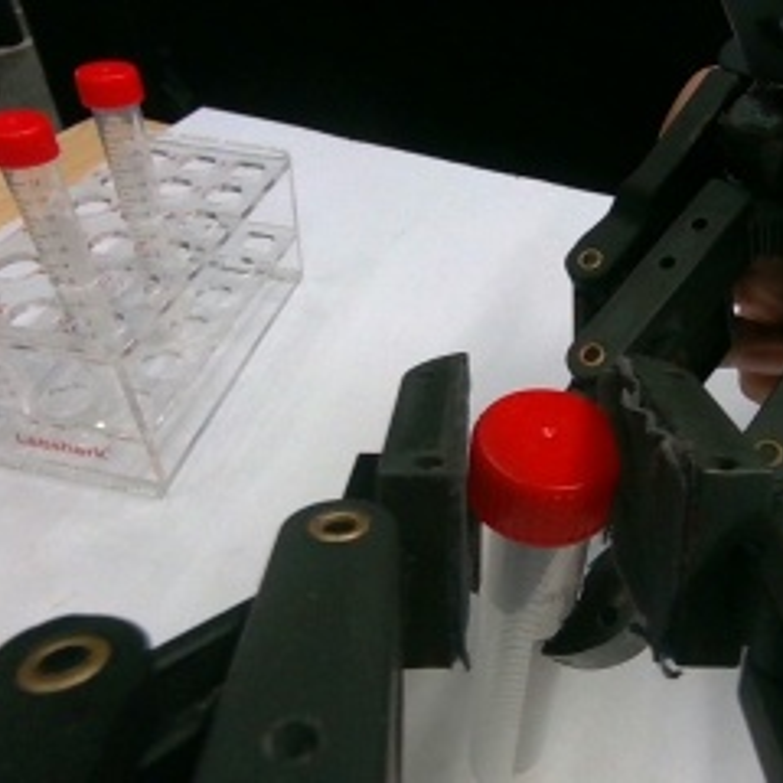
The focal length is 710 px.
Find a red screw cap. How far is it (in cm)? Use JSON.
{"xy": [17, 141], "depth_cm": 21.6}
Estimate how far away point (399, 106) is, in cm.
110.0
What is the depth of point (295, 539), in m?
0.068
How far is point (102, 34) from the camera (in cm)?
125.2
